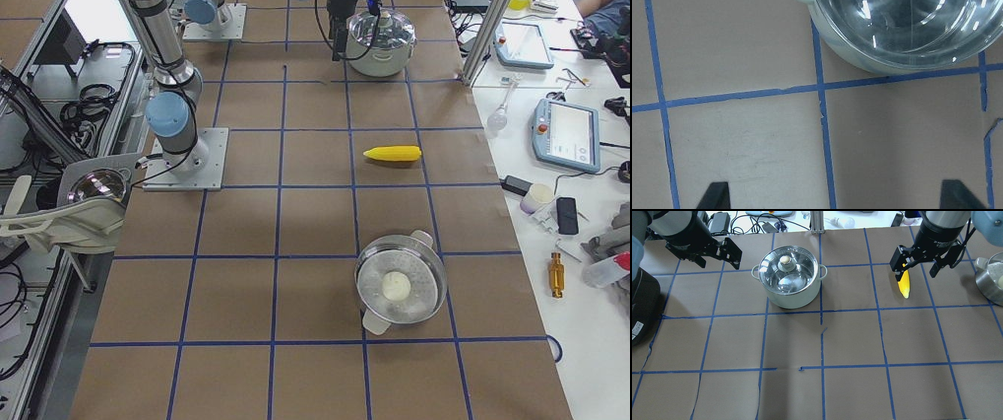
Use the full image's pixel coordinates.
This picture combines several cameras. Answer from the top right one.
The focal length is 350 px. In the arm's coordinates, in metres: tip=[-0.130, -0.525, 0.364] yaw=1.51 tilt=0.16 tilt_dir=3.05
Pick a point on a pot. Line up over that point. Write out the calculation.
Pot: pixel (863, 53)
Going straight down, the gripper lands at: (822, 118)
Error right in the picture ~ 0.043 m
Error up in the picture ~ 0.083 m
Picture right, in the arm's axes = (cos(yaw), sin(yaw)) = (cos(1.51), sin(1.51)) = (0.061, 0.998)
Picture up, in the arm's axes = (-sin(yaw), cos(yaw)) = (-0.998, 0.061)
Move = error right * picture right + error up * picture up = 0.043 * (0.061, 0.998) + 0.083 * (-0.998, 0.061) = (-0.080, 0.048) m
Goal = tip + move = (-0.130, -0.525) + (-0.080, 0.048) = (-0.210, -0.477) m
Length of the move = sqrt((-0.080)**2 + 0.048**2) = 0.093 m
Lined up already (within 0.02 m)? 0.093 >= 0.02, so no
